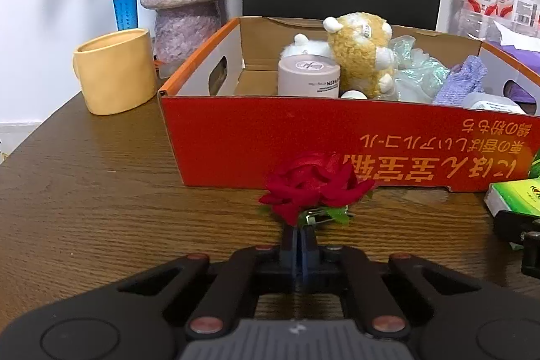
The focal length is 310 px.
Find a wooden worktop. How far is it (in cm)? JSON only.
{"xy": [93, 211], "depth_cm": 18.2}
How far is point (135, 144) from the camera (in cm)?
25.0
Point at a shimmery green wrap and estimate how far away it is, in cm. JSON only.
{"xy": [421, 72], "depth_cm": 28.3}
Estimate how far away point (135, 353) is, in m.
0.04
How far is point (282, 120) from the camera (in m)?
0.17
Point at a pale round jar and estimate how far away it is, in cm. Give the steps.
Pixel: (308, 76)
Opposite edges: (278, 74), (339, 76)
Size in the image = sqrt((339 - 278)^2 + (76 - 74)^2) = 61 px
Actual size: about 5.2 cm
Distance = focal length * actual size / size in the image = 310 * 5.2 / 61 = 26.4 cm
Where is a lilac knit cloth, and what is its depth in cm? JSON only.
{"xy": [462, 80], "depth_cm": 28.5}
